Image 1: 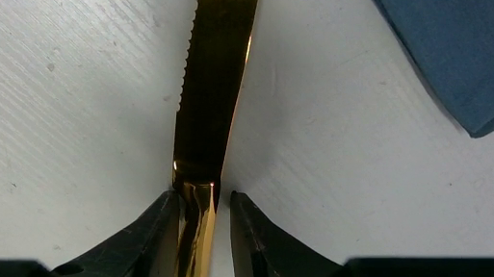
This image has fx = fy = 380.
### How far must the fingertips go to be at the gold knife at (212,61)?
57 mm.

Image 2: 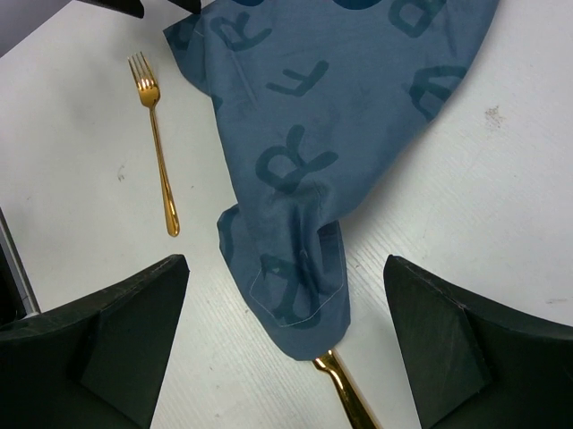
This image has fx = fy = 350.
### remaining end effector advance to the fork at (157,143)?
210 mm.

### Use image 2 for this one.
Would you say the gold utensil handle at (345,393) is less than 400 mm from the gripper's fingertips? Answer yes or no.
Yes.

